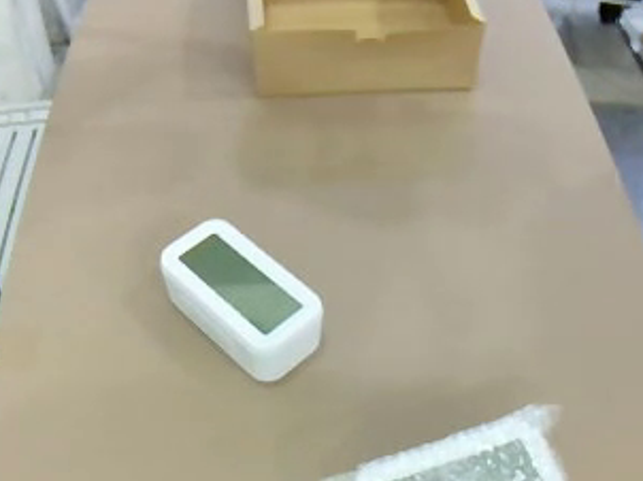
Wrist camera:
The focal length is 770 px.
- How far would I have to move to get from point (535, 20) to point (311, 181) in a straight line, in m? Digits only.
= 0.420
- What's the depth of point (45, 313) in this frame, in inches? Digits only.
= 25.3
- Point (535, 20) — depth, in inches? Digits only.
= 37.5
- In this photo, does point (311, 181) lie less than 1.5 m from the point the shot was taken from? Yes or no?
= yes
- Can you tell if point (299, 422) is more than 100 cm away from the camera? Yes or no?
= no
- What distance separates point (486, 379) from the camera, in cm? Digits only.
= 59.7
